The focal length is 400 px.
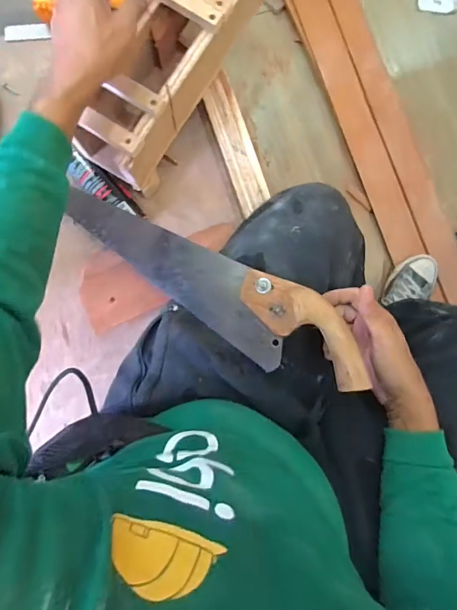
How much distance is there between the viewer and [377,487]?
500mm

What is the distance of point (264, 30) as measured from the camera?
37.98 inches

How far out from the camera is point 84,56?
369mm

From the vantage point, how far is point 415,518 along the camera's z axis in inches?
17.81

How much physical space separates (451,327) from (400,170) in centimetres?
55.3

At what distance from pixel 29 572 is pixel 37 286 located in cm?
27.5

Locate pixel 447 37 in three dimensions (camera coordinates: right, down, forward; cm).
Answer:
(59.3, -72.9, 96.0)

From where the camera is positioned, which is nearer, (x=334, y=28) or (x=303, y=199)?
(x=303, y=199)

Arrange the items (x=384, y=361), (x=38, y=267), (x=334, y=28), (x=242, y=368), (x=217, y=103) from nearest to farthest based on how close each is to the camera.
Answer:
(x=38, y=267) → (x=384, y=361) → (x=242, y=368) → (x=217, y=103) → (x=334, y=28)

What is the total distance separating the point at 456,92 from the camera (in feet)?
3.13

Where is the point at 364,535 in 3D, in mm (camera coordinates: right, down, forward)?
(151, 244, 491)

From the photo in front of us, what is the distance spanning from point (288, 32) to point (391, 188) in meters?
0.49

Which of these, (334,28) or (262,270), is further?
(334,28)

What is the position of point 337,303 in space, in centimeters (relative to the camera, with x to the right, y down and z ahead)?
(14.2, -0.9, 52.7)

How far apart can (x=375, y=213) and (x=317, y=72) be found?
387 mm

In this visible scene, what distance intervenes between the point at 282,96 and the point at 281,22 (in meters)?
0.20

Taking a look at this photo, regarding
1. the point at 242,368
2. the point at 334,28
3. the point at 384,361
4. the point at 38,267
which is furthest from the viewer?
the point at 334,28

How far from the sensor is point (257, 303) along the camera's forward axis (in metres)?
0.50

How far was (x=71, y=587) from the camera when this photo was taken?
0.20 m

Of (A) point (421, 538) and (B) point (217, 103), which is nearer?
(A) point (421, 538)

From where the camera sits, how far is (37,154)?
0.36 metres

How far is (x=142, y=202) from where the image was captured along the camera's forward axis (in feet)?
2.06

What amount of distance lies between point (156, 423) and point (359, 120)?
826 mm
